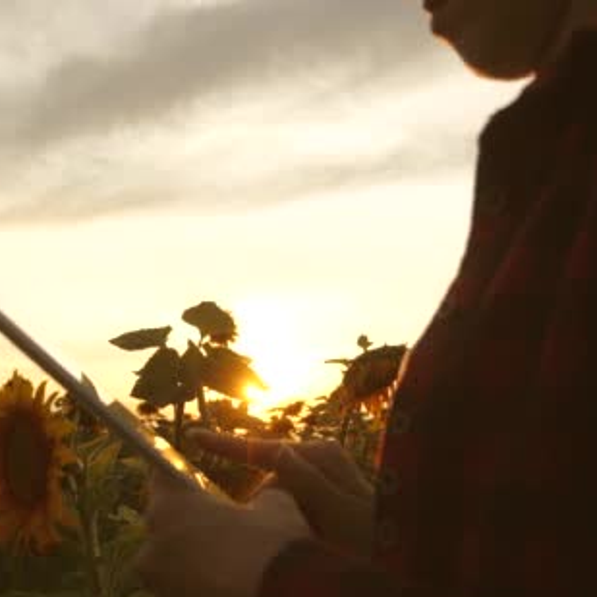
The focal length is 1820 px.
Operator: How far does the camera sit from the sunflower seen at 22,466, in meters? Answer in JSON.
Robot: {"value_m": 1.764}
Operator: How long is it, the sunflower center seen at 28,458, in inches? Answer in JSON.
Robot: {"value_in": 3.5}
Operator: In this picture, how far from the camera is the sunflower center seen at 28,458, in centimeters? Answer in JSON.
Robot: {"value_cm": 175.4}
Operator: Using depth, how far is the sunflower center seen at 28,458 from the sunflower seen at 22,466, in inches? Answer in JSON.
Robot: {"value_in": 0.6}
